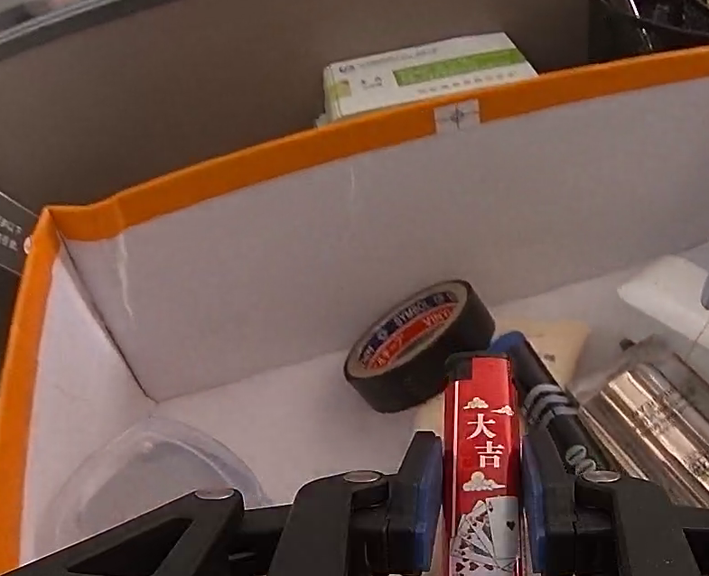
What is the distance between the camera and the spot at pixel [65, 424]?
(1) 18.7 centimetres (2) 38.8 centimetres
1
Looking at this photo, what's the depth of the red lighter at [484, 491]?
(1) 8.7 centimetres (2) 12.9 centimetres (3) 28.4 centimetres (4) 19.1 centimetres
2
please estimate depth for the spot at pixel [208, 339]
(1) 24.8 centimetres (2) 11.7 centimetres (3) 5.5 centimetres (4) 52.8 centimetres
1
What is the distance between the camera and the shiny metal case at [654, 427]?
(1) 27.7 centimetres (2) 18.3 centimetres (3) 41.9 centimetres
2
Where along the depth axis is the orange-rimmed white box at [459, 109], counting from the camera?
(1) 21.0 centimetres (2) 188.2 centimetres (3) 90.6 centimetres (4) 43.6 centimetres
1
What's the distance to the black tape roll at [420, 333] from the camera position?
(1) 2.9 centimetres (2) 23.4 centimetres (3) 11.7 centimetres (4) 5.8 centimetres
2
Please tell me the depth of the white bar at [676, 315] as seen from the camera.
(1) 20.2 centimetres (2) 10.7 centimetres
1
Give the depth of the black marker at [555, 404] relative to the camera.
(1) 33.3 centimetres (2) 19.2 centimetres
2
